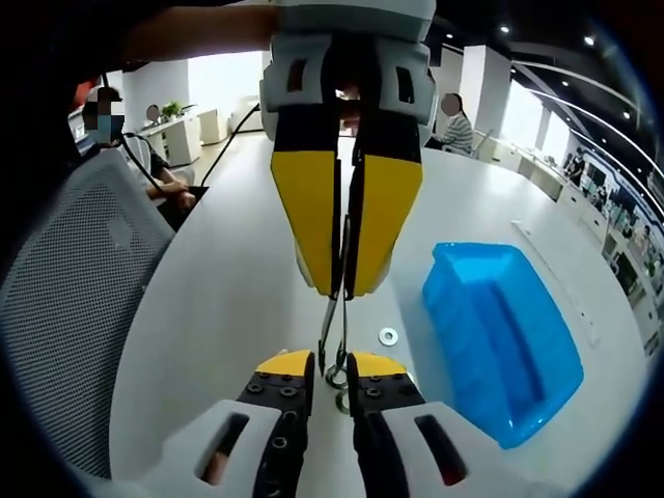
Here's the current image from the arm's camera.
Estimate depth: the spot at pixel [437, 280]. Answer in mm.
165 mm
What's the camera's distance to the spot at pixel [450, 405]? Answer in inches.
4.5 in
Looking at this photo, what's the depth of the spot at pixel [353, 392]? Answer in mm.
78 mm
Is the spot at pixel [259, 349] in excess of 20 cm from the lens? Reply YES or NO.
NO
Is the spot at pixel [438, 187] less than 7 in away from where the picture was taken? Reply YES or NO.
NO
